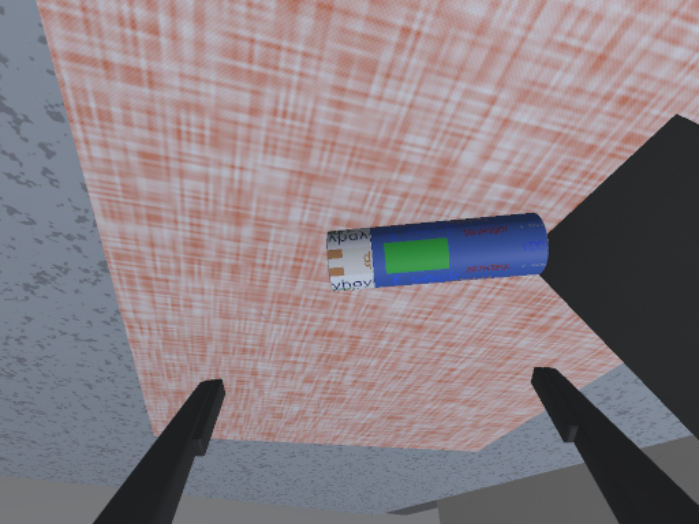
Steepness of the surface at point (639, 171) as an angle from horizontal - 55°
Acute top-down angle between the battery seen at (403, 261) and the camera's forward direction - 86°
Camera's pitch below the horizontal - 41°
